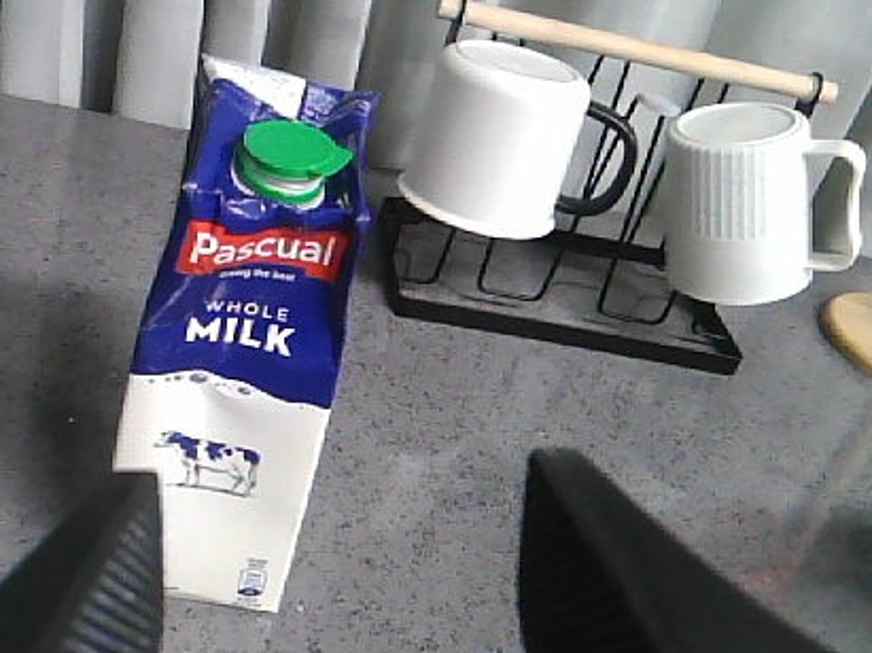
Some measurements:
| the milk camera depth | 14.1 inches |
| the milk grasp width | 2.7 inches |
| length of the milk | 8.0 inches |
